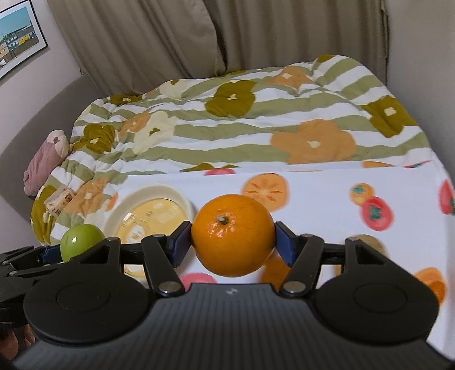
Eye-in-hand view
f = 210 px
Operator: open gripper how much for the orange?
A) 5.0cm
B) 10.6cm
Robot: A
Operator: Which has the larger depth value, the orange or the plate?
A) the plate
B) the orange
Robot: A
